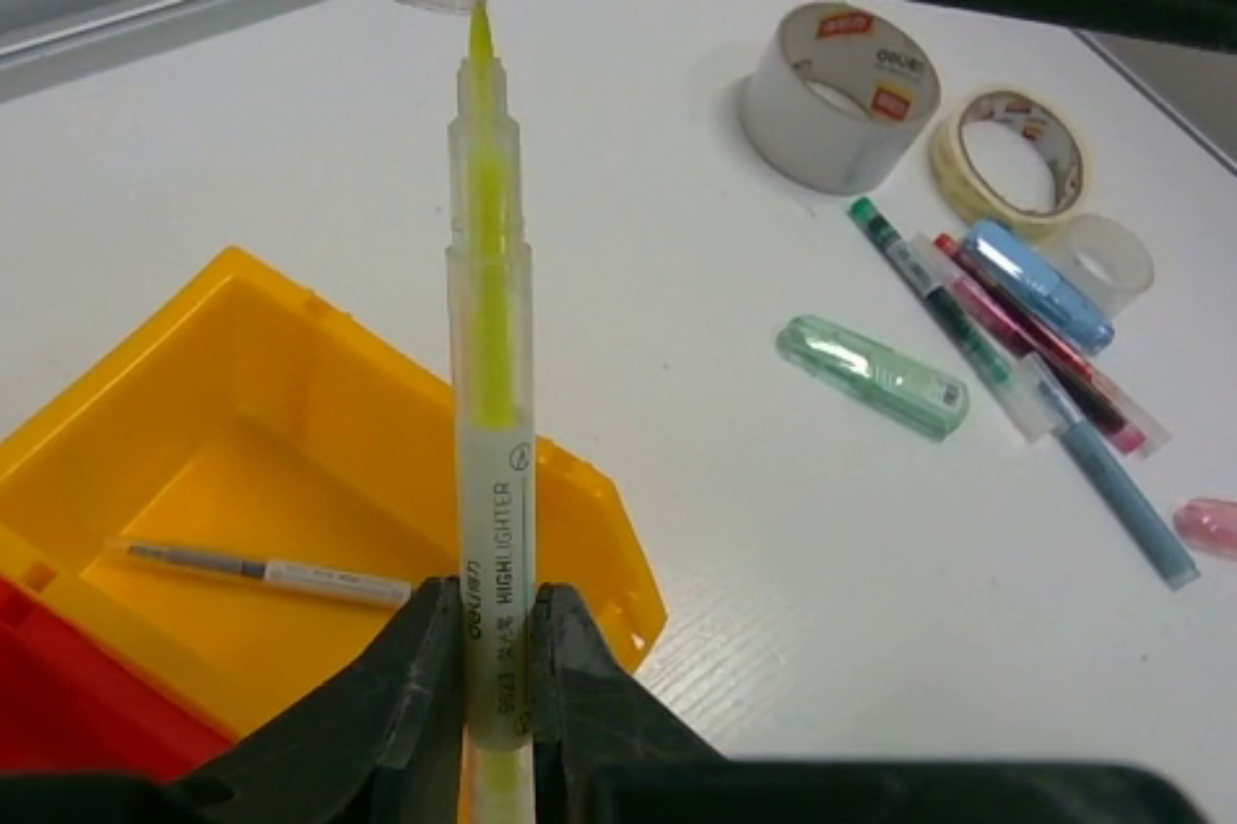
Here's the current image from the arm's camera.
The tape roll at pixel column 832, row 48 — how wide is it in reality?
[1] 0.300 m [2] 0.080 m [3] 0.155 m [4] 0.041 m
2
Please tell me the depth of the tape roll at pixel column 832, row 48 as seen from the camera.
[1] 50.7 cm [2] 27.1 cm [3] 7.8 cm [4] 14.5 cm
1
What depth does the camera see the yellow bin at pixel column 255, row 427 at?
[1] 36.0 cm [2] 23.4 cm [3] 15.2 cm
1
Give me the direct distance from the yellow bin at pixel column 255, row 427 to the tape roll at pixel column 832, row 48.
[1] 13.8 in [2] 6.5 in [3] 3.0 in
1
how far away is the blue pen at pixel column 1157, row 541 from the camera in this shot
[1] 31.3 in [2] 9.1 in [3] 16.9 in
3
